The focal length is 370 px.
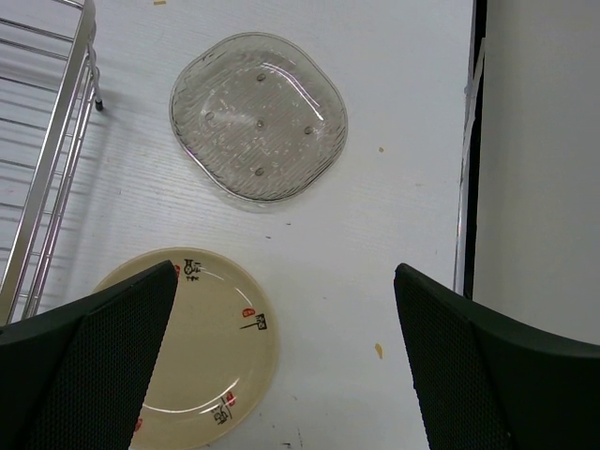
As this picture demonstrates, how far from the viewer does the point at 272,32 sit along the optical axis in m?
0.352

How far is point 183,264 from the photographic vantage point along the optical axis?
0.297 meters

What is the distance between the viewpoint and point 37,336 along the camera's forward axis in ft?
0.243

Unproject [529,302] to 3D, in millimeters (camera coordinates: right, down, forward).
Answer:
(212, 67, 338)

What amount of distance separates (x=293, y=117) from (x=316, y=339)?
0.203m

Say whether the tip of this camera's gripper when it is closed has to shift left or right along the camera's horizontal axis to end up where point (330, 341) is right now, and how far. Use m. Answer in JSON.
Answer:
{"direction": "right", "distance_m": 0.033}

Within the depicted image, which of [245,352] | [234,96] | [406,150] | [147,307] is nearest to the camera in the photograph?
[147,307]

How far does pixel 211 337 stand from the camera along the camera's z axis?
0.300 m

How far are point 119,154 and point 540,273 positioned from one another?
15.16 inches

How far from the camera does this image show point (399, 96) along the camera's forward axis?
14.94 inches

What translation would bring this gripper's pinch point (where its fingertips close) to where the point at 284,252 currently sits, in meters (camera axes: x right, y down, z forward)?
(-0.008, 0.003, 0.179)

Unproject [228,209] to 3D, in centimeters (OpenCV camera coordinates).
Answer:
(-6.3, -1.8, 32.1)

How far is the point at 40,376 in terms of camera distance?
71mm

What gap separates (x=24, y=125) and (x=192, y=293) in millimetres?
178

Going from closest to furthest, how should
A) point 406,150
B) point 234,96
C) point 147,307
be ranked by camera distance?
point 147,307
point 234,96
point 406,150

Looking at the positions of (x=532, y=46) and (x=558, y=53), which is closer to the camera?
(x=558, y=53)

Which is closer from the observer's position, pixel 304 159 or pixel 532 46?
pixel 304 159

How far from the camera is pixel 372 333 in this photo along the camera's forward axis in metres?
0.339

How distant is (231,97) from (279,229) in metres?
0.126

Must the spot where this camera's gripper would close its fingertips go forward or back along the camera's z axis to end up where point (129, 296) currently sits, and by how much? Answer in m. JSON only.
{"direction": "back", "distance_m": 0.041}

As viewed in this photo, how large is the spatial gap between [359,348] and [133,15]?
1.179 feet

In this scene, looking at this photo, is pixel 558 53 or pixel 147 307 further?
pixel 558 53

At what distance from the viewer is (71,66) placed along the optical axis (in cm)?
20.1

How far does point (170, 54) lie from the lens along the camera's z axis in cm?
32.5

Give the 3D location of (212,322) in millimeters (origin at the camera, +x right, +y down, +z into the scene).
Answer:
(-72, 75, 302)

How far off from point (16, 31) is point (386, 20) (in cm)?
34.1

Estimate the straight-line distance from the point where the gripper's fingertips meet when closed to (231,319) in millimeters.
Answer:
174
